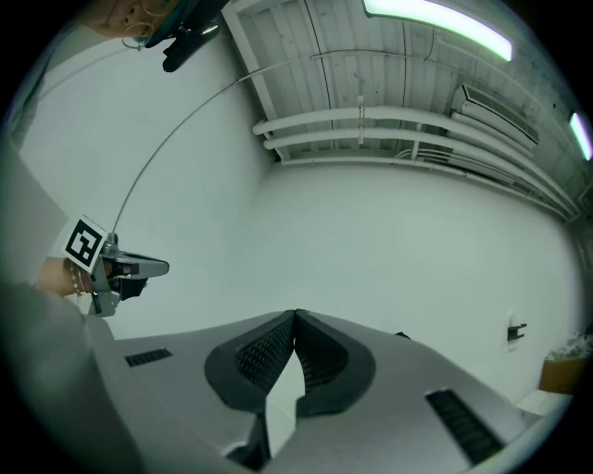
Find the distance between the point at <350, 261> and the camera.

Approx. 83.5 centimetres

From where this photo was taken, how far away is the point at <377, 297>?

Approx. 69.1 centimetres

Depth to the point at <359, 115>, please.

Approx. 85.5 centimetres

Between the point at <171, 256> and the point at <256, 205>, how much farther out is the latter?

Approx. 68.2 centimetres

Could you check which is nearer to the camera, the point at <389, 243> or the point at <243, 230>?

The point at <389, 243>

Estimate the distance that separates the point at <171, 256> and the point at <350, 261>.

Approx. 104.8 centimetres

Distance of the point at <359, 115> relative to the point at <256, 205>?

Approx. 121.1 centimetres

